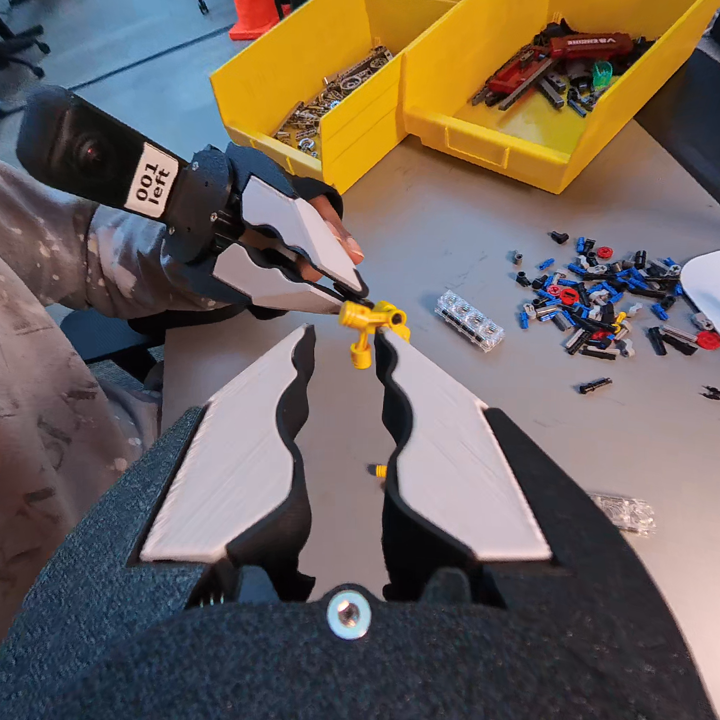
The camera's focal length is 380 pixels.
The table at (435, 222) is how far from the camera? Approx. 0.433 m.
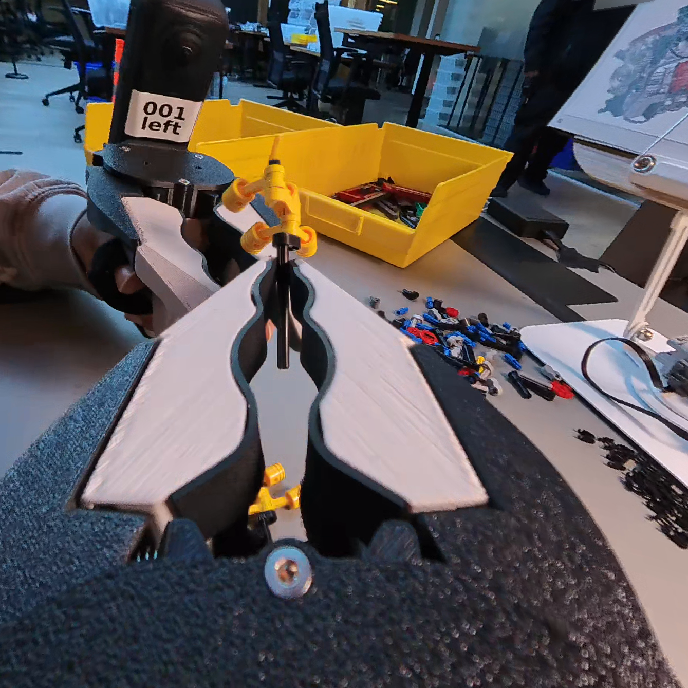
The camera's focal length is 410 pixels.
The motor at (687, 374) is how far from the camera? Approx. 0.354 m.
